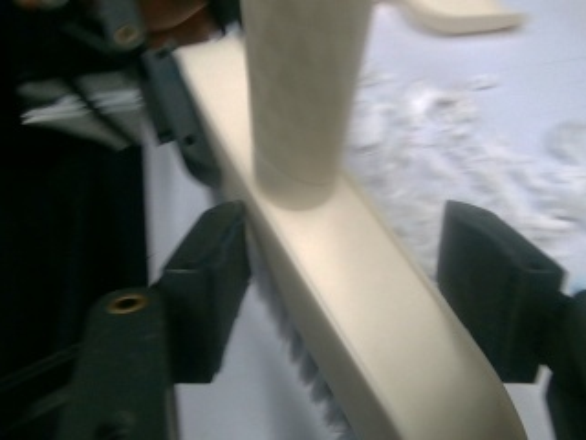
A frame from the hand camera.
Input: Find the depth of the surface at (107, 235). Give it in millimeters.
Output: 312 millimeters
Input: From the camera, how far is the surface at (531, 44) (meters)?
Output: 0.351 meters
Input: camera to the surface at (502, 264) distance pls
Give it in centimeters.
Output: 7.7 centimeters
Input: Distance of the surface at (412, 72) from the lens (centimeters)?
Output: 32.5 centimeters
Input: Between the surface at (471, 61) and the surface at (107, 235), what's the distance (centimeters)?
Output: 33.3 centimeters
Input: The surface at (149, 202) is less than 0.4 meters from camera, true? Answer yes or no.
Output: Yes
